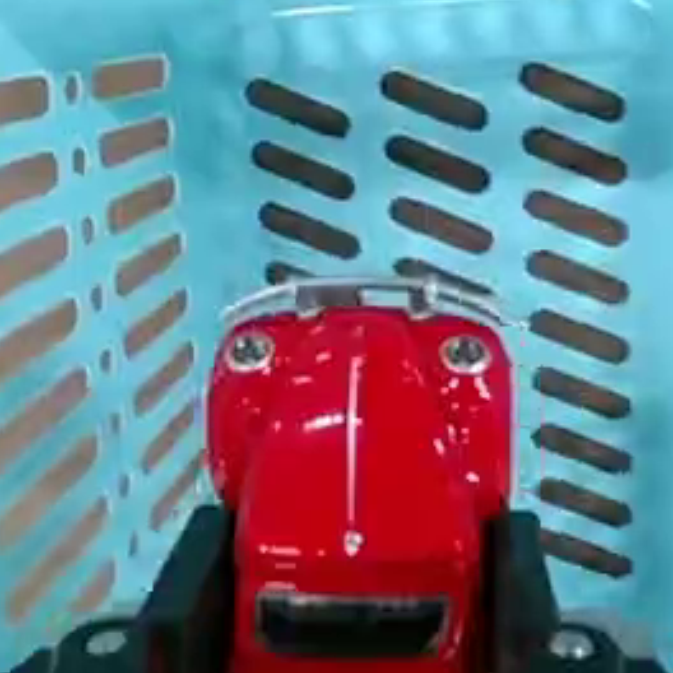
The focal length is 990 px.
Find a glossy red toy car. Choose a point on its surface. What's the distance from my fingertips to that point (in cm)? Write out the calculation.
Where the fingertips would meet: at (370, 559), depth ≈ 15.6 cm
Glossy red toy car: at (358, 416), depth ≈ 13.8 cm
Forward = object depth - fingertip depth = 13.8 - 15.6 = -1.8 cm
Right of the fingertips ≈ -0.1 cm
Down from the fingertips ≈ -2.6 cm
Total distance = √(forward² + right² + down²) = √((-1.8)² + (-0.1)² + (-2.6)²) = 3.2 cm
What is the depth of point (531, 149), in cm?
33.8
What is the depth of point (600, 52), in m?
0.33
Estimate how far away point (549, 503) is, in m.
0.37
